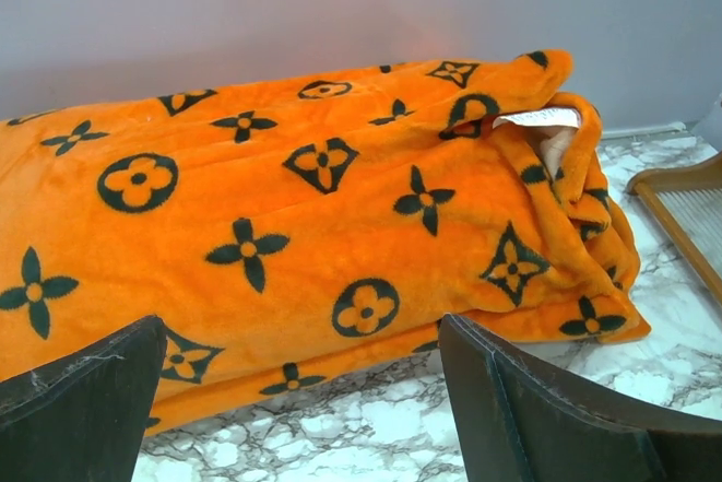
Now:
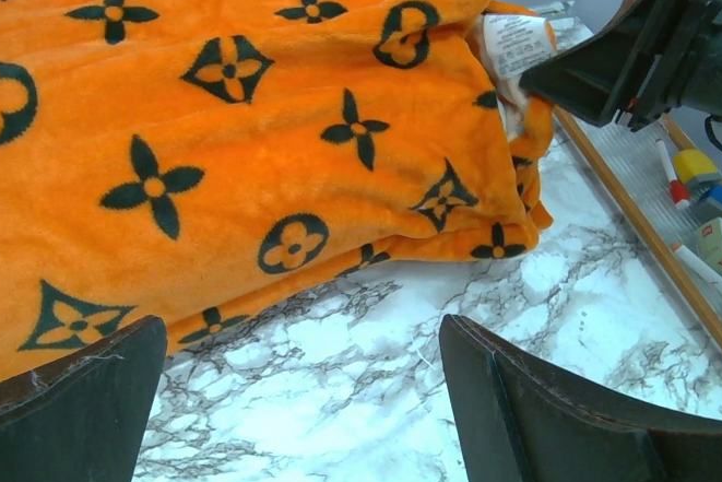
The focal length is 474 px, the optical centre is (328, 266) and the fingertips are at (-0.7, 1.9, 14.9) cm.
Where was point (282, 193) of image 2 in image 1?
[354, 258]
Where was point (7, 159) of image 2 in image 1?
[147, 221]
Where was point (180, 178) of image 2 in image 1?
[269, 243]
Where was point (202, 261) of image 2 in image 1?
[282, 314]
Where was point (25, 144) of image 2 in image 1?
[162, 212]
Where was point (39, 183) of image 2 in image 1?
[165, 240]
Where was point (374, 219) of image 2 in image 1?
[442, 285]
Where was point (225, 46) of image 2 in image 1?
[322, 143]
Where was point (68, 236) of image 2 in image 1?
[178, 282]
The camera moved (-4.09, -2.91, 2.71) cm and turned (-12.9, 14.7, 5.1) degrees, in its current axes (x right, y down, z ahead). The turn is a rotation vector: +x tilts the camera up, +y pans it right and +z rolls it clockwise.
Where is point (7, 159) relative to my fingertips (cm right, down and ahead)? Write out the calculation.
Same point in image 1: (147, 221)
Lens distortion: too large to triangulate
Depth by eye ≈ 25.1 cm
Right of the camera ≈ -17.3 cm
Down from the camera ≈ -5.8 cm
Offset = (right, down, depth) - fingertips = (-17.3, -5.8, 25.1) - (-0.7, 1.9, 14.9) = (-16.6, -7.7, 10.2) cm
Is that point where the fingertips would close? no
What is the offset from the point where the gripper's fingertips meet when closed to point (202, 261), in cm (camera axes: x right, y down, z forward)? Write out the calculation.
Same point in image 1: (282, 314)
Lens distortion: small
Without the rotation = (282, 314) rotated by (12.9, -14.7, -5.1) degrees = (153, 216)
Disparity in x = 153 - 202 = -49 px
Pixels from centre = 153 - 328 = -175 px
Depth = (focal length × move right - pixels from centre × move ahead) / disparity = (474 × (-4.09) - (-175) × 2.71) / (-49) = (-1938.66 - (-474.25)) / (-49) = -1464.41 / (-49) = 29.9 cm
Right of the camera = (x - centre x) × depth / focal length = (202 - 328) × 29.9 / 474 = -7.9 cm
Down from the camera = (y - centre y) × depth / focal length = (261 - 266) × 29.9 / 474 = -0.3 cm
Offset = (right, down, depth) - fingertips = (-7.9, -0.3, 29.9) - (-0.7, 1.9, 14.9) = (-7.2, -2.2, 15.0) cm
Is that point where the fingertips would close? no
